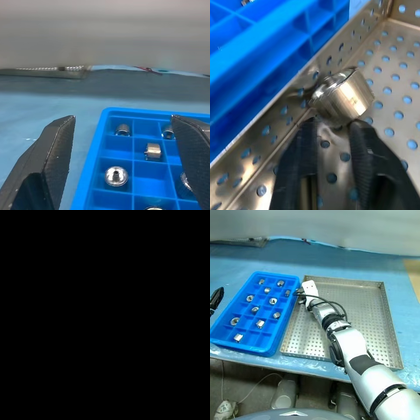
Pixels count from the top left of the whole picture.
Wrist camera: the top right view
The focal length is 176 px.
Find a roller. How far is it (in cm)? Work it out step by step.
Pixel: (342, 95)
Edges: (318, 111), (366, 82)
Span in the image = √((366 - 318)² + (111 - 82)²) = 56 px
Real span ≈ 3.2 cm
Depth = focal length · real span / span in the image = 176 · 3.2 / 56 = 10.1 cm
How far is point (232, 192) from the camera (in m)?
0.098
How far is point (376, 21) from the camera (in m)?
0.157
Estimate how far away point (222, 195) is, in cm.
9.1
